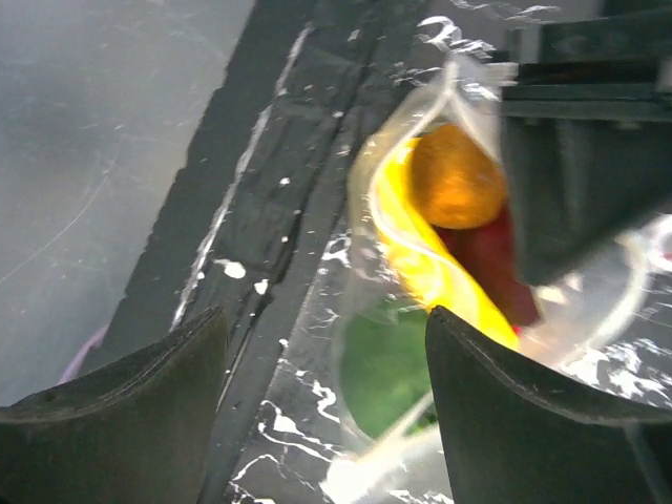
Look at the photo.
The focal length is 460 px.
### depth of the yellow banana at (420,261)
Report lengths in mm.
225

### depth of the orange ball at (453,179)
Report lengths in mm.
234

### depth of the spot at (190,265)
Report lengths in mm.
405

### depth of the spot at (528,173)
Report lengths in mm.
168

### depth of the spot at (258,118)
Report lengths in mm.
414

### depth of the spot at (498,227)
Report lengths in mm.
244

